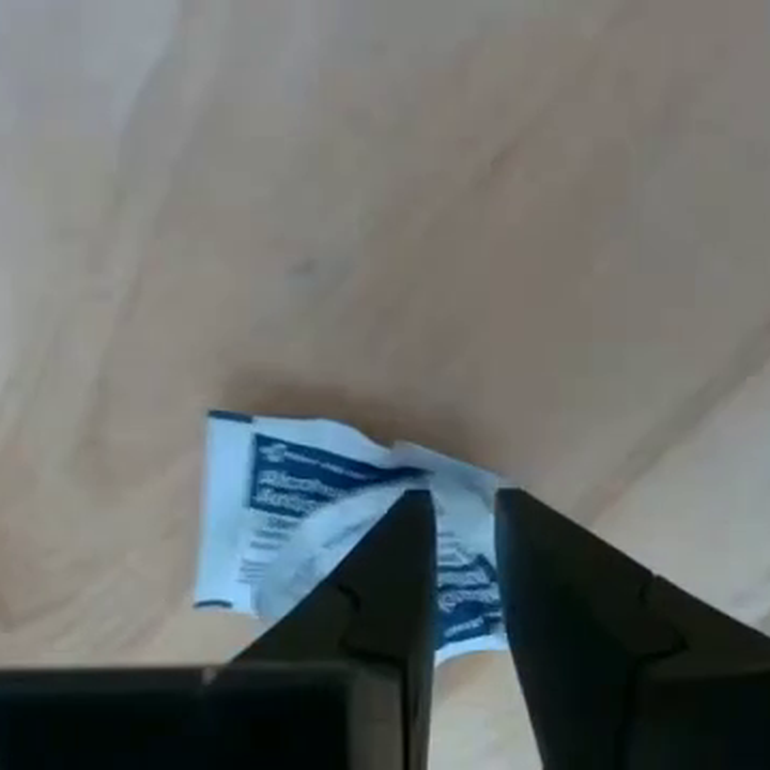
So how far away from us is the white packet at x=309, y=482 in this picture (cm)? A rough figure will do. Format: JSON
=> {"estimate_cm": 12}
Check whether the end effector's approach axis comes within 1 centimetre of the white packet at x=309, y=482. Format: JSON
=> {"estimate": false}
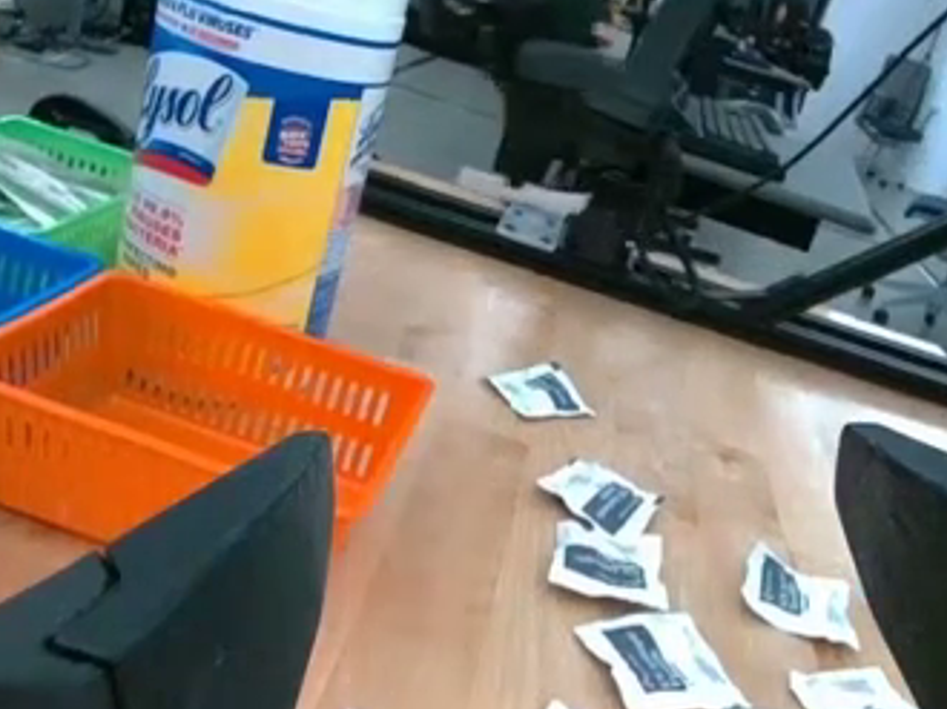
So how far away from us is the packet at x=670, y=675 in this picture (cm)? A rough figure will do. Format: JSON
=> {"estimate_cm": 35}
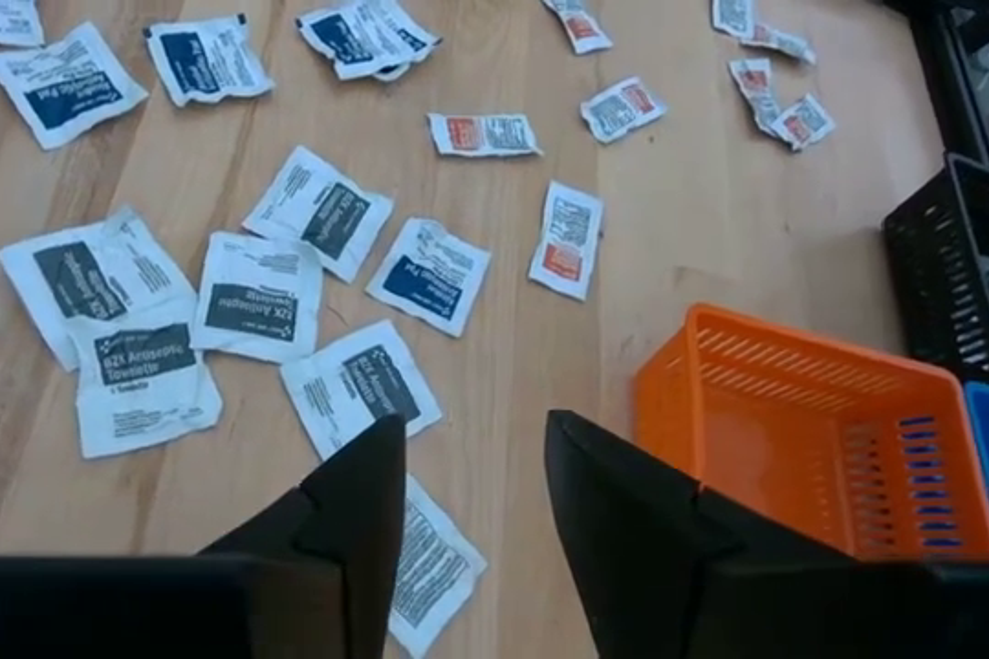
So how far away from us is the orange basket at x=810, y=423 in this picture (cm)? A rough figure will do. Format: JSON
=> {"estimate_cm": 31}
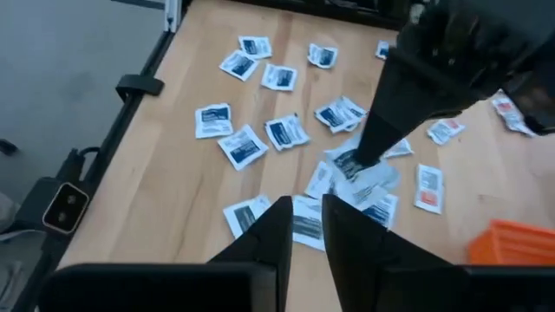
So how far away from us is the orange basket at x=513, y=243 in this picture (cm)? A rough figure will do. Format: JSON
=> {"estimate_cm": 31}
